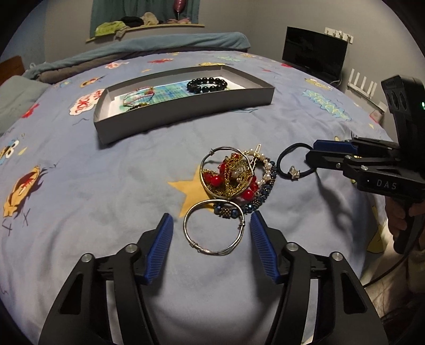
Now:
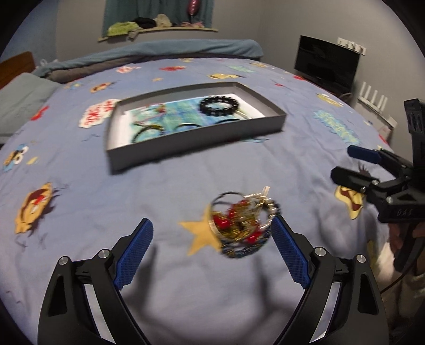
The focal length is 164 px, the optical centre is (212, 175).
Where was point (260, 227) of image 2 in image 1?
[257, 182]
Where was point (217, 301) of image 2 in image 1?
[215, 269]
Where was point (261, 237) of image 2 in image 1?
[259, 194]
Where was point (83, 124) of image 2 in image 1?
[73, 111]
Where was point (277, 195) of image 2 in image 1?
[271, 154]
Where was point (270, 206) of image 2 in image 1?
[264, 161]
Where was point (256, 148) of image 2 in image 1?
[245, 117]
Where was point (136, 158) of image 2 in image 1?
[124, 130]
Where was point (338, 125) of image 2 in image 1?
[327, 103]
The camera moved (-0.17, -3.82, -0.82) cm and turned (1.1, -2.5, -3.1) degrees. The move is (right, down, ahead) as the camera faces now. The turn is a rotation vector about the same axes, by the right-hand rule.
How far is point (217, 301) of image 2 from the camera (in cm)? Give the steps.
In image 1: (215, 269)
Lens distortion: too large to triangulate
Depth by eye ~ 10.7 cm
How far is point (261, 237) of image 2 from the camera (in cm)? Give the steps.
In image 1: (259, 194)
Lens distortion: too large to triangulate
Depth by eye ~ 14.4 cm
